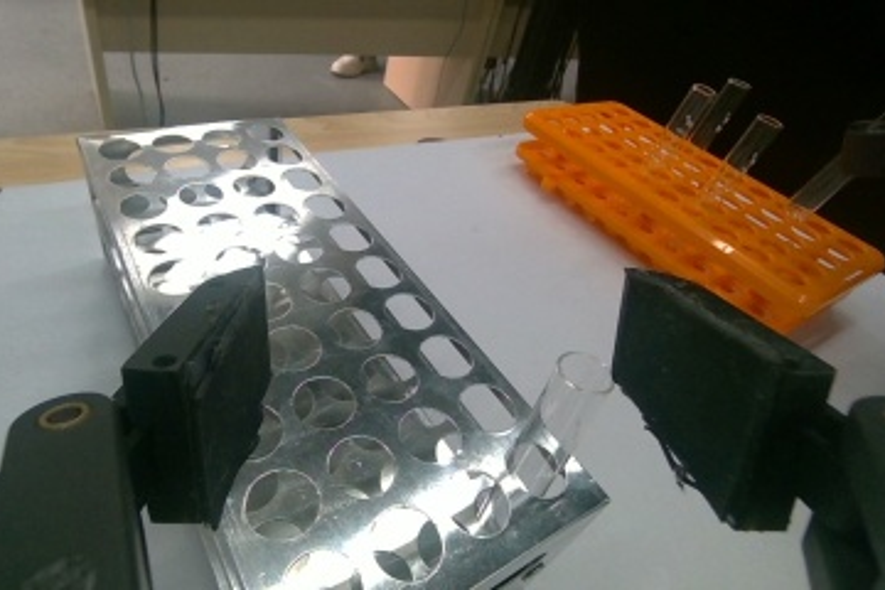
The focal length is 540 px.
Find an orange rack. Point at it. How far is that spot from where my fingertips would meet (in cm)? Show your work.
Where the fingertips would meet: pixel (435, 304), depth ~ 11.2 cm
Orange rack: pixel (711, 227), depth ~ 34.4 cm
Ahead = object depth - fingertip depth = 34.4 - 11.2 = 23.2 cm
Right of the fingertips ~ 20.0 cm
Down from the fingertips ~ -4.6 cm
Straight-line distance = sqrt(ahead**2 + right**2 + down**2) = sqrt(23.2**2 + 20.0**2 + (-4.6)**2) = 31.0 cm
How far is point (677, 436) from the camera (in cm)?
8.4
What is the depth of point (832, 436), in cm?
6.6
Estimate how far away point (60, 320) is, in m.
0.258
